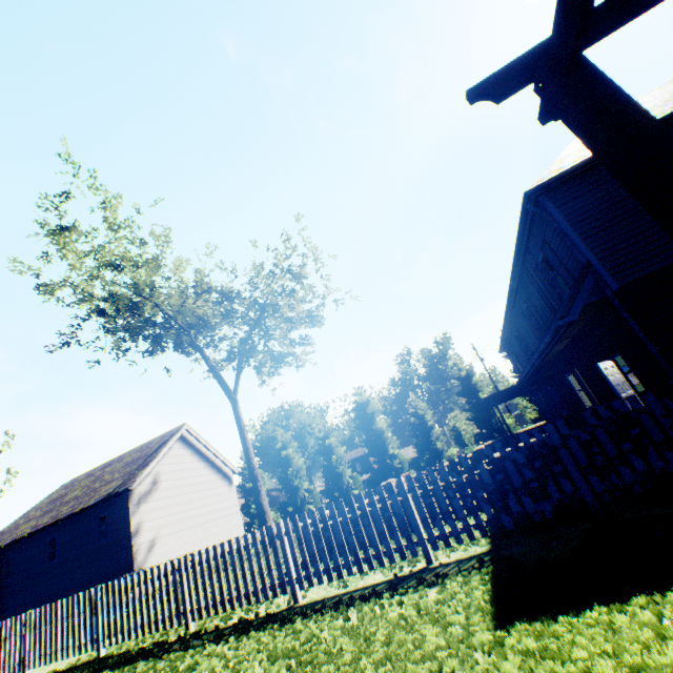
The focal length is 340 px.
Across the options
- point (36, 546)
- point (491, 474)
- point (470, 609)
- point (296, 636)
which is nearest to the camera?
point (470, 609)

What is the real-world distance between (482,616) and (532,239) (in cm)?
1129

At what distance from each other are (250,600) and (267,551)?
3.11ft

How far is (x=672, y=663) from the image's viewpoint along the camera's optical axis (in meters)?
2.04

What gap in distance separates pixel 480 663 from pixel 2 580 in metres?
36.6

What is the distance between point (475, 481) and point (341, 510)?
2511 millimetres

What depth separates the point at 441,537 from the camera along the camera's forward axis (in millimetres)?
5617

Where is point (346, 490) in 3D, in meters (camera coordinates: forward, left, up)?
(35.41, -1.05, -16.21)

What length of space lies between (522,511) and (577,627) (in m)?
2.95

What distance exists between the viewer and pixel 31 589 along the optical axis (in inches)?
907

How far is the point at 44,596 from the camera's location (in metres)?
22.4

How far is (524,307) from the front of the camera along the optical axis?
16016 mm

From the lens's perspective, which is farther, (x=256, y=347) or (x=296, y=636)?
(x=256, y=347)

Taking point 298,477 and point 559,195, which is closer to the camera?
point 559,195

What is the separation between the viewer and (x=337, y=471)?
116 feet

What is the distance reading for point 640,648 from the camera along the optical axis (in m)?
2.17

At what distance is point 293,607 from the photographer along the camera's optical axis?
19.9 ft

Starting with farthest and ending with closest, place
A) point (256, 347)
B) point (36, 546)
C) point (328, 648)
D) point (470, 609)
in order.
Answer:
point (36, 546) → point (256, 347) → point (328, 648) → point (470, 609)

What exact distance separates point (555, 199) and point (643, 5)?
30.2ft

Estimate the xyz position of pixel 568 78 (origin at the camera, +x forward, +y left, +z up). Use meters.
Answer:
(1.59, -1.10, 1.22)

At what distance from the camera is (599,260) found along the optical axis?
334 inches

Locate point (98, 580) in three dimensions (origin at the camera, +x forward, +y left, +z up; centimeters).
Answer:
(2095, 1483, -1522)
